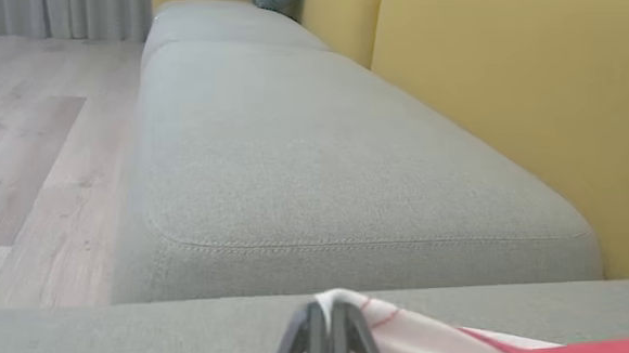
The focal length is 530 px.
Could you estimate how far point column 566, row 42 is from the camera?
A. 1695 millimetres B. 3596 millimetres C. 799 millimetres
C.
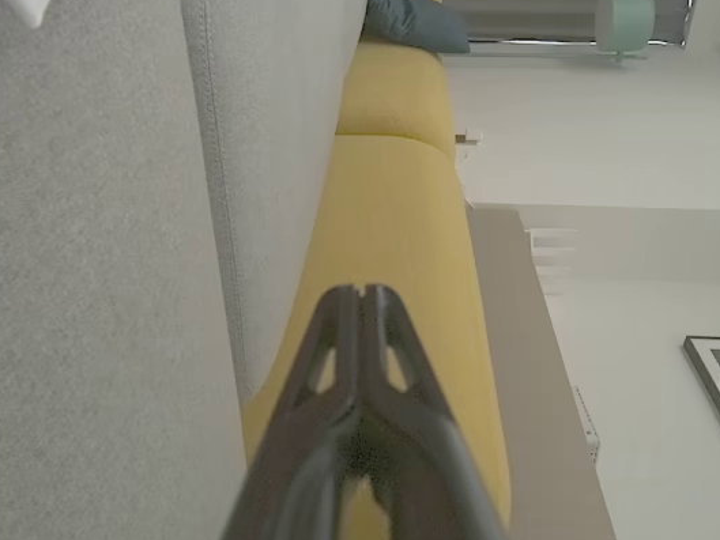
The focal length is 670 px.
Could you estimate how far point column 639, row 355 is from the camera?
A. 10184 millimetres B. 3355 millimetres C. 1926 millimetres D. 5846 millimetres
C.
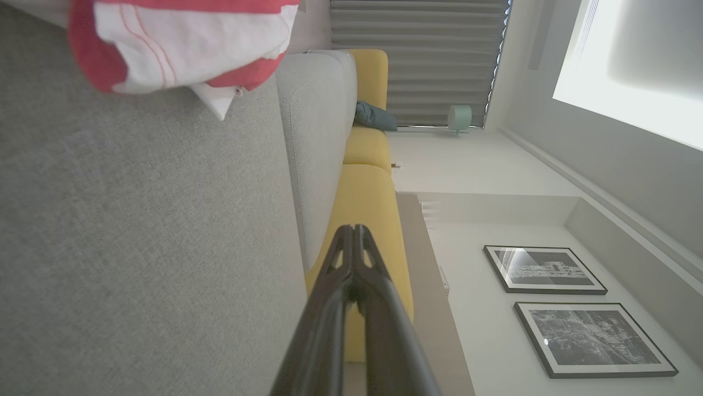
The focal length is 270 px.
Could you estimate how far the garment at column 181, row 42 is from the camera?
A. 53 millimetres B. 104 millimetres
B.
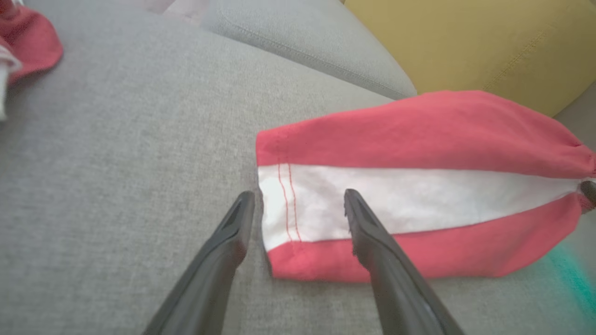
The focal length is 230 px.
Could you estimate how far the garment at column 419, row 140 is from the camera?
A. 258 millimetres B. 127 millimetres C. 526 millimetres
B.
